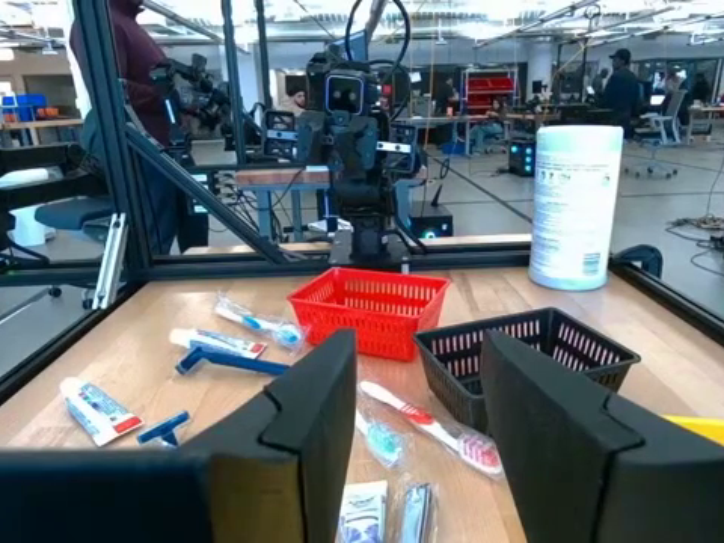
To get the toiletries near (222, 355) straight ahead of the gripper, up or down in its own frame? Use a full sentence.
To aim directly at the toiletries near (222, 355), the end effector must shift, in its own frame, down.

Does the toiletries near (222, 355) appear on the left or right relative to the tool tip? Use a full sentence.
With the gripper as reference, the toiletries near (222, 355) sits to the left.

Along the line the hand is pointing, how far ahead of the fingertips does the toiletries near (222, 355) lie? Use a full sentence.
The approach depth from the fingertips to the toiletries near (222, 355) is about 13.3in.

